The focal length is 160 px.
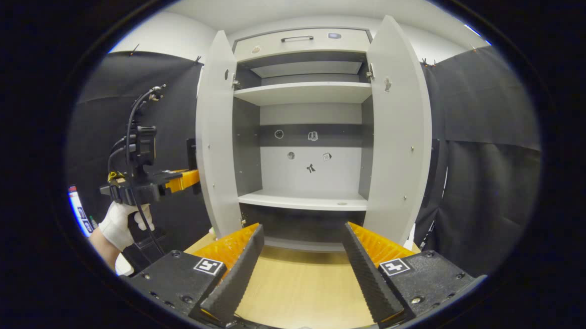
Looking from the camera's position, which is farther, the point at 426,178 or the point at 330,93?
the point at 330,93

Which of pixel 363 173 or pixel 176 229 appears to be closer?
pixel 363 173

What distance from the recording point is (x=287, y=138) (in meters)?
0.773

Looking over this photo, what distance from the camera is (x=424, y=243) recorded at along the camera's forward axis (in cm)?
89.2

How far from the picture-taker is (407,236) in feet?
0.677

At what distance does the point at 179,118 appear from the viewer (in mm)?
872

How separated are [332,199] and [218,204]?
0.431 m

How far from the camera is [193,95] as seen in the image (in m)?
0.901

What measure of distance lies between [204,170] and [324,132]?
55.7 centimetres

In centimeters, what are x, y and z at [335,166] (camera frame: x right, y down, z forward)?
(20.7, 1.0, 75.9)

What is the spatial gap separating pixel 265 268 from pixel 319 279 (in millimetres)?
259

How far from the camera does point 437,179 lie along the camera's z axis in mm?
796

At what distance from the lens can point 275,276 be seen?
54.7cm

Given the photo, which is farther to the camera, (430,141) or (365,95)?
(365,95)

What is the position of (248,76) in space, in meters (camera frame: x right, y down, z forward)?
(-0.190, -0.417, 0.559)

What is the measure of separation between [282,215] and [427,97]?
0.793 m

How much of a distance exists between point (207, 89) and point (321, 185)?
26.99 inches

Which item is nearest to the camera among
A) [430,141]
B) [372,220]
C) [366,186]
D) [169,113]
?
[430,141]

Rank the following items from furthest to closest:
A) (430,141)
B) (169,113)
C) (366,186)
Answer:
1. (169,113)
2. (366,186)
3. (430,141)

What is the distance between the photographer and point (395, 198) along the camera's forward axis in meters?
0.271

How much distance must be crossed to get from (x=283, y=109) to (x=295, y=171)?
1.168 ft

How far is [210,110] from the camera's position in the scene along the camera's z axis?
369mm

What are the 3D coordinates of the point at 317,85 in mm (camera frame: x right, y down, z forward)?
(67, -261, 409)
